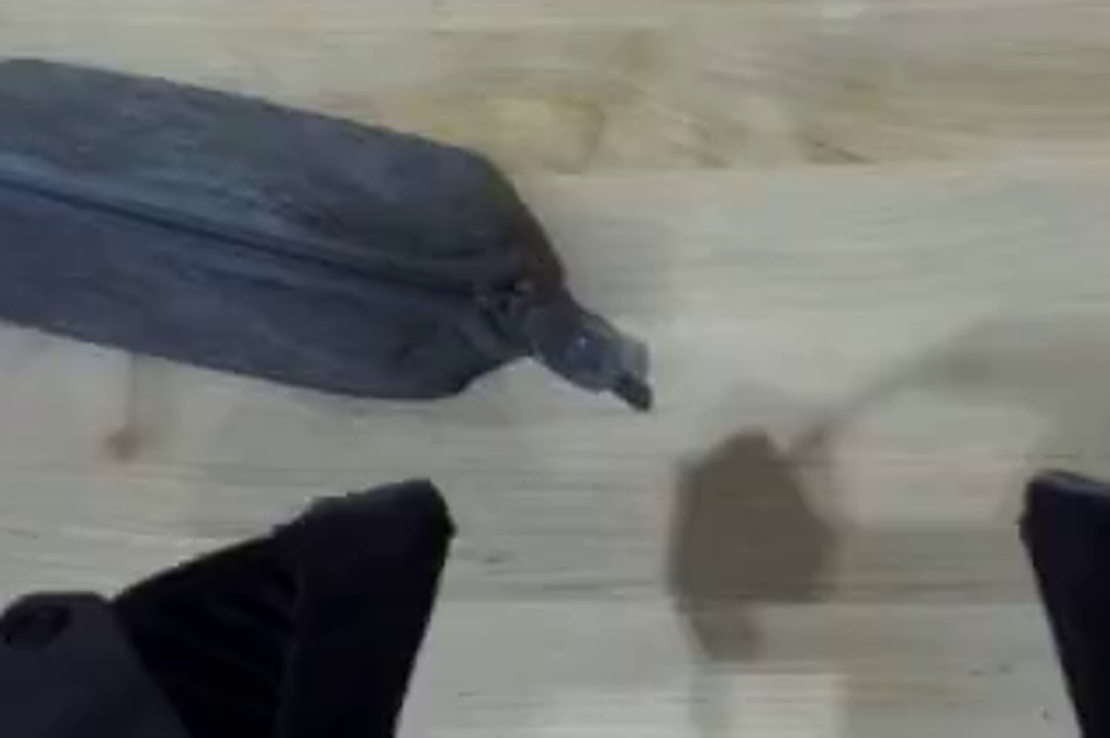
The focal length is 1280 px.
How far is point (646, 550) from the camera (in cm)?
40.2
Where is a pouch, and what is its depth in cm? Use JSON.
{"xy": [187, 225], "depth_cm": 32.6}
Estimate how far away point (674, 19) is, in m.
0.41
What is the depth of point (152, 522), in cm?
42.3
